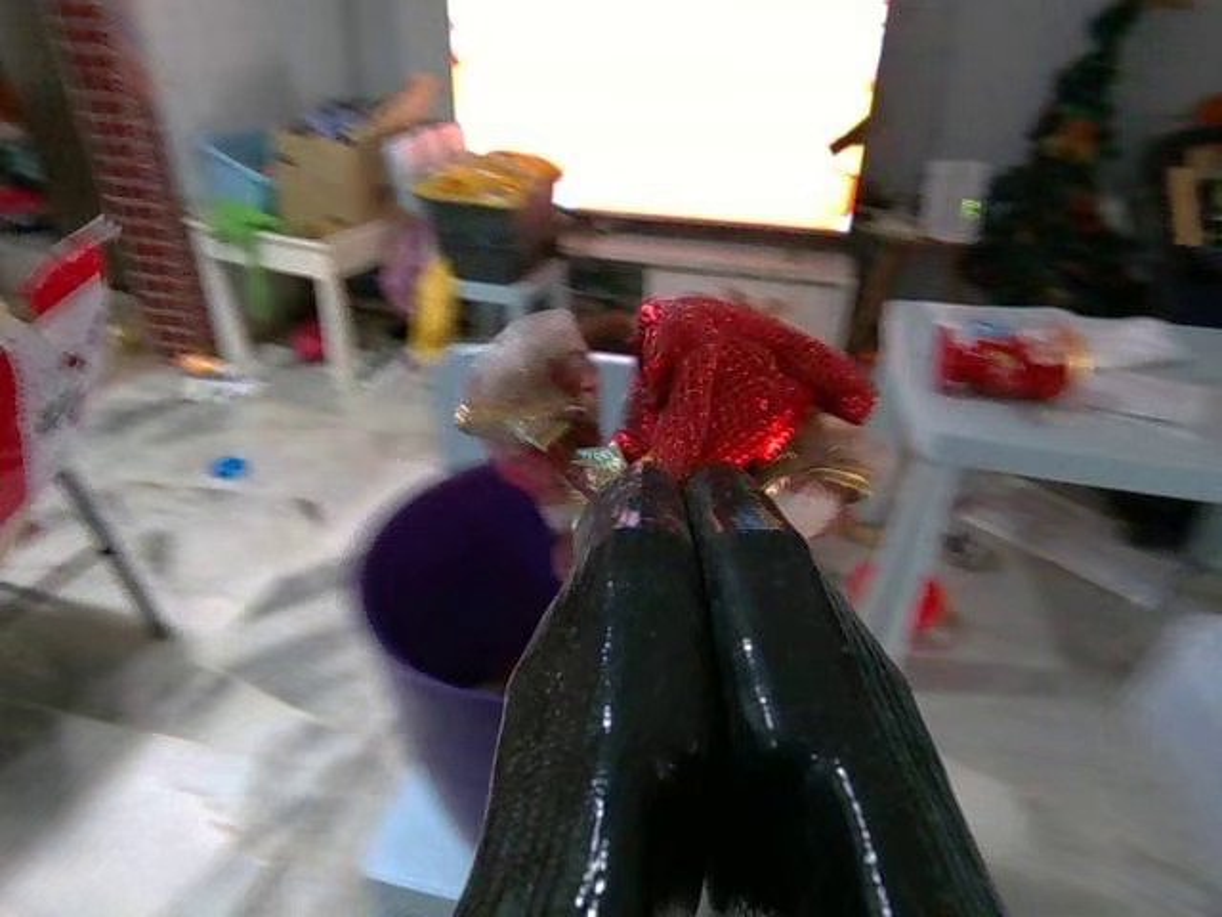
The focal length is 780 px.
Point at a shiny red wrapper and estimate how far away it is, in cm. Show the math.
Position in the image: (736, 383)
Endpoints: (638, 374), (866, 419)
Size in the image = √((866 − 638)² + (419 − 374)²) = 232 px
True size ≈ 3.7 cm
Distance from the camera = focal length × true size ÷ size in the image = 780 × 3.7 ÷ 232 = 12.4 cm
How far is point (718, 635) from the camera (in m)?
0.065
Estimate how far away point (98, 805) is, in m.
1.018
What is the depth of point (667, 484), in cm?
9.0
